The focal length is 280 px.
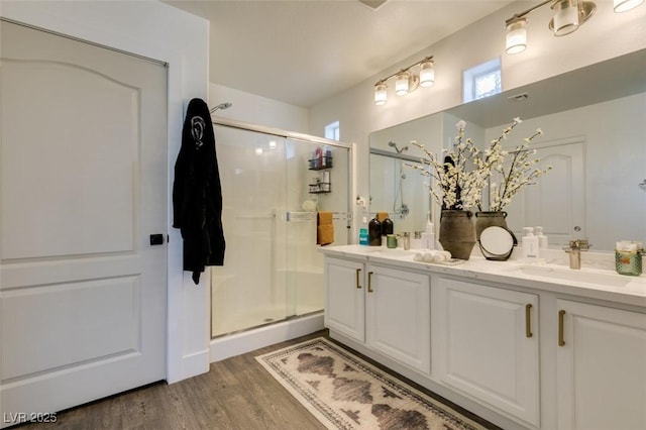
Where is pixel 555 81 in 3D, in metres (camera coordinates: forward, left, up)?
(1.71, -1.40, 0.80)

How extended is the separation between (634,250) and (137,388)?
9.42ft

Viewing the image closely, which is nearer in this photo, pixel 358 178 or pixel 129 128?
pixel 129 128

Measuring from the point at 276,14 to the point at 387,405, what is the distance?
2.66 m

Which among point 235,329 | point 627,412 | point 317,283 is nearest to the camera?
point 627,412

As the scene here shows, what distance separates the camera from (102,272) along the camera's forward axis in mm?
1720

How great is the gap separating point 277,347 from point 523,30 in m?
2.84

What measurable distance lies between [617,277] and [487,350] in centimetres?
69

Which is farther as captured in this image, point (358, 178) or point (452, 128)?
point (358, 178)

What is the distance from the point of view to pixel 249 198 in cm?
265

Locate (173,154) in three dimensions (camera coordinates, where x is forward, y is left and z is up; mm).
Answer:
(1937, 1019, 408)

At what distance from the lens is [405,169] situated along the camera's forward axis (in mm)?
2543

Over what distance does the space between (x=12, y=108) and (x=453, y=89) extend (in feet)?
9.01

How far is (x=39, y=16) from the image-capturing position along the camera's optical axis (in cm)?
153

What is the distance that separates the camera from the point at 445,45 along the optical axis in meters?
2.24

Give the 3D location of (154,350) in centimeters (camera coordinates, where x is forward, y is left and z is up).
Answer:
(188, 111, -89)

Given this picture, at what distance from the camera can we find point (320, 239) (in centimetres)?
291

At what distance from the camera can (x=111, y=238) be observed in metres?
1.75

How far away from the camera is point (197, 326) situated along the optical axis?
2.01 m

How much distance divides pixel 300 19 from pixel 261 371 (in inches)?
101

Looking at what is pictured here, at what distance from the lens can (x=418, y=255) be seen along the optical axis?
5.95ft

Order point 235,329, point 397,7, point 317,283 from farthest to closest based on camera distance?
point 317,283
point 235,329
point 397,7
